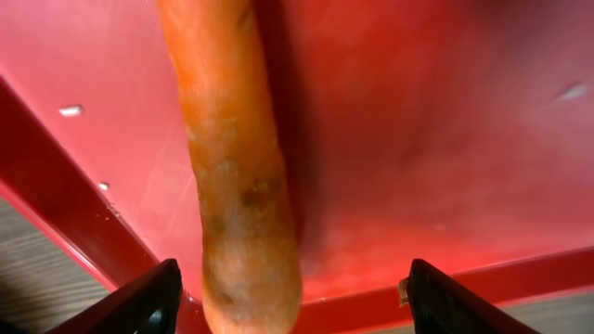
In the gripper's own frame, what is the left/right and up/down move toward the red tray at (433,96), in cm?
Right 4.6 cm; up 5.0 cm.
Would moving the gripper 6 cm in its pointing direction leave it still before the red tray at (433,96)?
No.
